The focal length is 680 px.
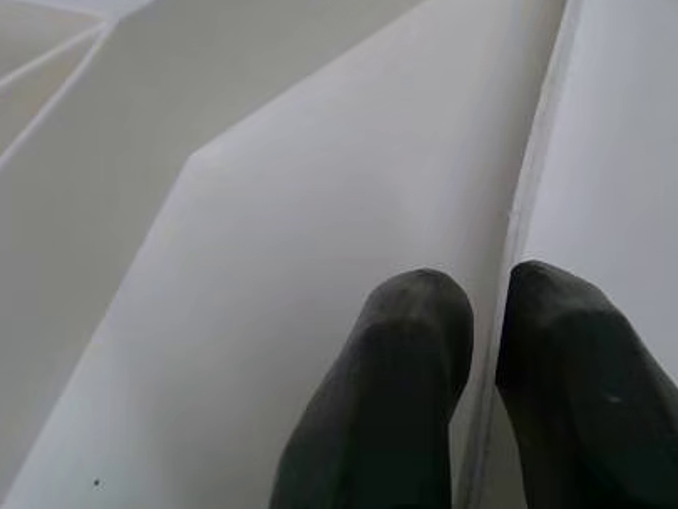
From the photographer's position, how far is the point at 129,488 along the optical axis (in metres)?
0.122

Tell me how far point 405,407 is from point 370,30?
132 millimetres

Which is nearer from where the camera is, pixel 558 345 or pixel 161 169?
pixel 558 345

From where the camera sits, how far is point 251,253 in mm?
150

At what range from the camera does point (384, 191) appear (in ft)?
0.502

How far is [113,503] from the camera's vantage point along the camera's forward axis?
12.1 cm

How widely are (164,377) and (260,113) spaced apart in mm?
68

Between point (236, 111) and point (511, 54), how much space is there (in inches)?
2.76

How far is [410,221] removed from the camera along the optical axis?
5.75 inches

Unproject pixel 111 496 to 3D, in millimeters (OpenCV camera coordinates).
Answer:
(-39, 42, 121)

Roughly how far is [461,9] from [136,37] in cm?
8.4

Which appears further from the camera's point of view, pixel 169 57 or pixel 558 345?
pixel 169 57

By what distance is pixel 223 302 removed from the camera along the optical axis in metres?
0.143

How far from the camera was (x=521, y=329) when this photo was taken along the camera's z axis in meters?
0.080

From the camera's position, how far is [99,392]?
5.24 inches

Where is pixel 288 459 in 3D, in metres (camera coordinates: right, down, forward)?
(-0.005, 0.020, 0.068)

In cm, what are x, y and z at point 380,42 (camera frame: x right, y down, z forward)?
(1.1, -5.4, 17.6)

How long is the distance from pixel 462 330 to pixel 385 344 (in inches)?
0.63

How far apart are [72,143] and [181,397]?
0.051 meters

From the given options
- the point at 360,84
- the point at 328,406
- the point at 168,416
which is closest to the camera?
the point at 328,406

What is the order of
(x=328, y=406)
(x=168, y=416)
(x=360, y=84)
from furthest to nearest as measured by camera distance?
(x=360, y=84) → (x=168, y=416) → (x=328, y=406)

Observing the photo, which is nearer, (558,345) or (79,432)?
(558,345)

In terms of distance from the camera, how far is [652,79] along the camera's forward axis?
160 millimetres
